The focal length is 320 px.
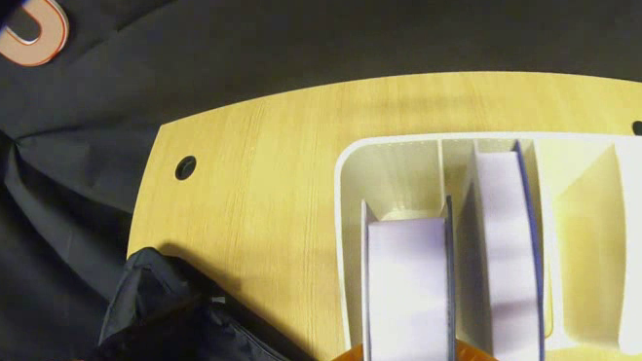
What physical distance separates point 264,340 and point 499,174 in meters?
0.370

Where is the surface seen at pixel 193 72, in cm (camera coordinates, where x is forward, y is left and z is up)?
(47.2, 22.6, 20.9)

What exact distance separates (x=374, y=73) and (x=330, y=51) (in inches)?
3.99

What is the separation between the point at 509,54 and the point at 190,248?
0.630m

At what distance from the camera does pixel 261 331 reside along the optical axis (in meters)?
0.381

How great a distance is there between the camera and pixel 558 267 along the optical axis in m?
0.290

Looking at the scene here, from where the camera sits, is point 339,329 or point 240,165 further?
point 240,165

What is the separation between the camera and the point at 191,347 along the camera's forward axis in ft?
1.232

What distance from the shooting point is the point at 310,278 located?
0.414 m

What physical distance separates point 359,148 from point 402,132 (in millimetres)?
220

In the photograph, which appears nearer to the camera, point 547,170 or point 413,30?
point 547,170

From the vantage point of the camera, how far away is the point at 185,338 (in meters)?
0.365

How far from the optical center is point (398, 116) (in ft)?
1.541

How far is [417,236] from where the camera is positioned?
12.1 centimetres

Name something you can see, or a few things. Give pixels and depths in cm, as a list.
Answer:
- bookshelf [353,180]: 28.8 cm
- schoolbag [202,345]: 38.9 cm

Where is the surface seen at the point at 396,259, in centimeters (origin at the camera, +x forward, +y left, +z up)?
(12.0, -3.0, -3.6)

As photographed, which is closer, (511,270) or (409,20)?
(511,270)

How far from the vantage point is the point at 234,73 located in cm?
48.6
